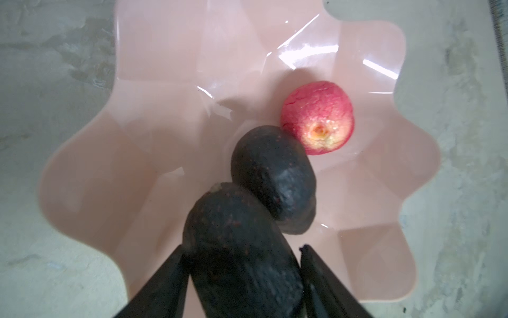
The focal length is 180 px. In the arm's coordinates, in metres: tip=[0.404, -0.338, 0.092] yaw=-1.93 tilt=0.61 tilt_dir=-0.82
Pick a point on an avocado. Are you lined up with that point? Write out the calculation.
Avocado: at (242, 263)
Spot straight below the gripper: (246, 255)
Offset right in the picture ~ -0.010 m
Offset up in the picture ~ 0.009 m (as if seen from straight overhead; perspective puts the point's pixel below the landing spot)
Picture right, in the arm's axes = (cos(yaw), sin(yaw)) = (cos(-1.93), sin(-1.93)) = (-0.352, -0.936)
Picture up, in the arm's axes = (-sin(yaw), cos(yaw)) = (0.936, -0.352)
Move = offset right * picture right + offset up * picture up = -0.010 * (-0.352, -0.936) + 0.009 * (0.936, -0.352) = (0.012, 0.006) m
Goal = tip + move = (0.404, -0.338) + (0.012, 0.006) = (0.416, -0.332) m
Distance to move = sqrt(0.012**2 + 0.006**2) = 0.013 m
Lined up (within 0.02 m)? 0.013 < 0.02, so yes
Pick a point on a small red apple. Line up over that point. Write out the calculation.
Small red apple: at (316, 117)
Spot straight below the gripper: (246, 255)
Offset right in the picture ~ 0.059 m
Offset up in the picture ~ 0.078 m
Picture right, in the arm's axes = (cos(yaw), sin(yaw)) = (cos(-1.93), sin(-1.93)) = (-0.352, -0.936)
Picture up, in the arm's axes = (-sin(yaw), cos(yaw)) = (0.936, -0.352)
Move = offset right * picture right + offset up * picture up = 0.059 * (-0.352, -0.936) + 0.078 * (0.936, -0.352) = (0.052, -0.083) m
Goal = tip + move = (0.404, -0.338) + (0.052, -0.083) = (0.456, -0.421) m
Distance to move = sqrt(0.052**2 + (-0.083)**2) = 0.098 m
Lined up before moving (within 0.02 m)? 0.098 >= 0.02, so no
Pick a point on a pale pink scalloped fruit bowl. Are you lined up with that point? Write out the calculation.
Pale pink scalloped fruit bowl: at (214, 60)
Spot straight below the gripper: (246, 255)
Offset right in the picture ~ -0.013 m
Offset up in the picture ~ 0.121 m
Picture right, in the arm's axes = (cos(yaw), sin(yaw)) = (cos(-1.93), sin(-1.93)) = (-0.352, -0.936)
Picture up, in the arm's axes = (-sin(yaw), cos(yaw)) = (0.936, -0.352)
Move = offset right * picture right + offset up * picture up = -0.013 * (-0.352, -0.936) + 0.121 * (0.936, -0.352) = (0.118, -0.030) m
Goal = tip + move = (0.404, -0.338) + (0.118, -0.030) = (0.522, -0.368) m
Distance to move = sqrt(0.118**2 + (-0.030)**2) = 0.122 m
Lined up (within 0.02 m)? 0.122 >= 0.02, so no
